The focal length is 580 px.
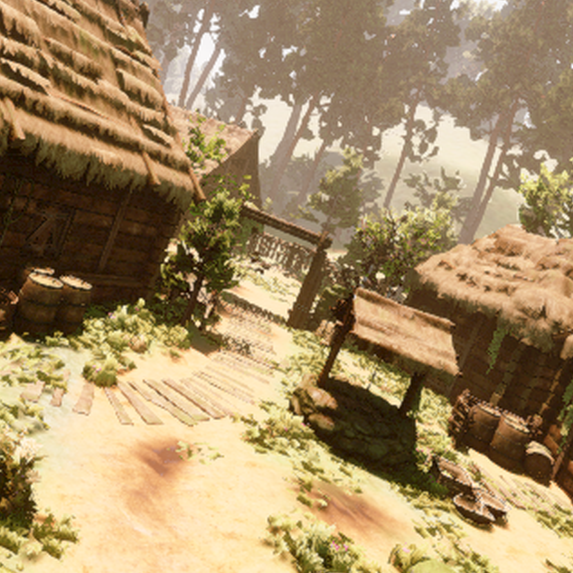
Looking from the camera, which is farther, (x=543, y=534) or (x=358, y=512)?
(x=543, y=534)

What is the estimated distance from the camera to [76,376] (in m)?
9.78

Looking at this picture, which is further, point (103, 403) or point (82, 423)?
point (103, 403)

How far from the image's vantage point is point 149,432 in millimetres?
8957

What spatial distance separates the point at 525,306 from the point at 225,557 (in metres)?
13.7

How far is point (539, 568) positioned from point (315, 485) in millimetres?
4053

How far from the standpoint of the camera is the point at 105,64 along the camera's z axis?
13830 mm

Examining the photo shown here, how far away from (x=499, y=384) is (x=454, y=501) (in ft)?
26.3

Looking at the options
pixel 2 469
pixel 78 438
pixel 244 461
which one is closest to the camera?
pixel 2 469

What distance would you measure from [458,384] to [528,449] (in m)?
4.77

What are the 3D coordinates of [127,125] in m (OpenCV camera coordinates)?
(-3.94, -3.97, 13.70)

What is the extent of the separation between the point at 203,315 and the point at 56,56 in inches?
327

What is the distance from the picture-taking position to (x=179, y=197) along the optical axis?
49.4 ft

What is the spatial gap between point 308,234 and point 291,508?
13992 millimetres

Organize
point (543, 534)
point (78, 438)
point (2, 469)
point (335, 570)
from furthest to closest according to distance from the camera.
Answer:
point (543, 534), point (78, 438), point (335, 570), point (2, 469)

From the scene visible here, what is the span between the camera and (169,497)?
750cm

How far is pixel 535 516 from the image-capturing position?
1244cm

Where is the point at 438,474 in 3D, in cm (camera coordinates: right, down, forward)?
(280, 350, 1140)

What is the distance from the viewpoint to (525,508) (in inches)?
493

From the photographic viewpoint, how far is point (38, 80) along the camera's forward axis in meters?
10.8

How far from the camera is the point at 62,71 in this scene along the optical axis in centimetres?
1187

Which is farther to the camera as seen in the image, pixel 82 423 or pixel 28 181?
pixel 28 181

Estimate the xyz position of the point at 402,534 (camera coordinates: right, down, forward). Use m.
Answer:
(1.70, 3.72, 9.16)
